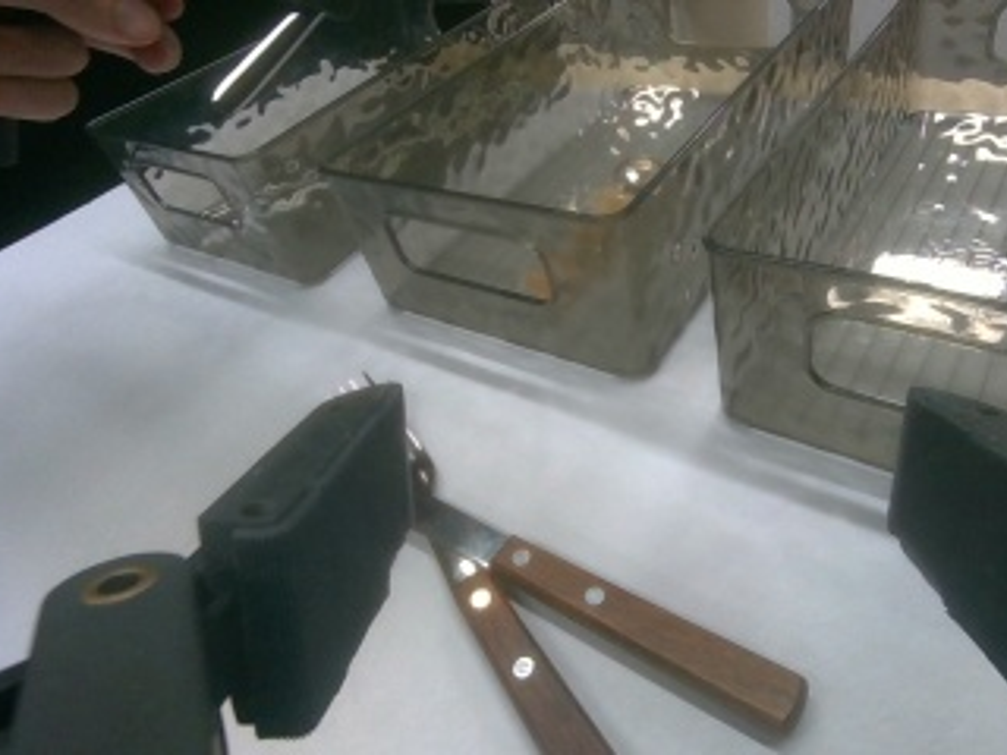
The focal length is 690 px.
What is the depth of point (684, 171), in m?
0.247
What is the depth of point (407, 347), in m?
0.316
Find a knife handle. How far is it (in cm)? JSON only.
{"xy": [756, 687], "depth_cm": 17.3}
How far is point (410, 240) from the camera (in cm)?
31.1
